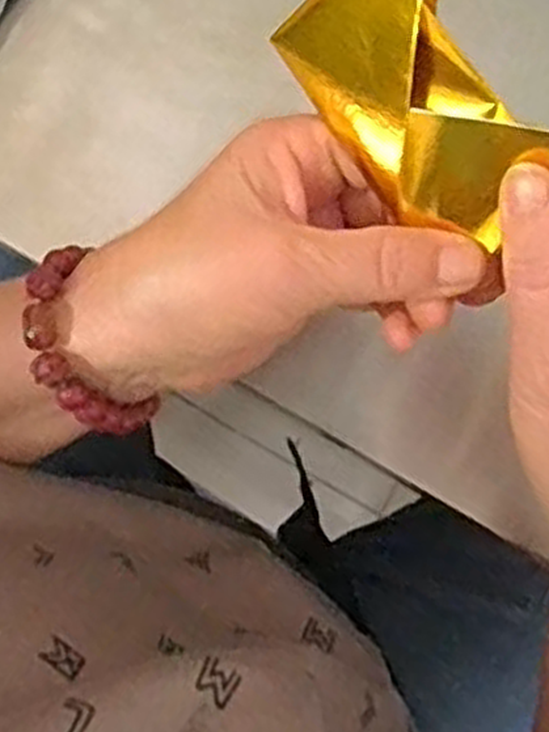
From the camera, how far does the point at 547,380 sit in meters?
0.257

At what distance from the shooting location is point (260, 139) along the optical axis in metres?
0.284

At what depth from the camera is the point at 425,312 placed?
0.286m

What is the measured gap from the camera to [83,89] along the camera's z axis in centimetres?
38.9

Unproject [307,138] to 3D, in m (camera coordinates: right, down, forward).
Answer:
(0.010, -0.072, 0.282)

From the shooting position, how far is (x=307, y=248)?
0.264m

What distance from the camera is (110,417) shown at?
1.000 feet

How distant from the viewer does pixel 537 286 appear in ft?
0.827

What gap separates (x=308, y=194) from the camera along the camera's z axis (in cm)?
28.4

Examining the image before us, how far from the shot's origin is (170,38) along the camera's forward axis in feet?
1.279

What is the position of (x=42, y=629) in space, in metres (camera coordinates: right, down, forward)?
(-0.065, 0.070, 0.278)

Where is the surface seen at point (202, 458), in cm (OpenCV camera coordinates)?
(-8.5, 10.1, 113.5)
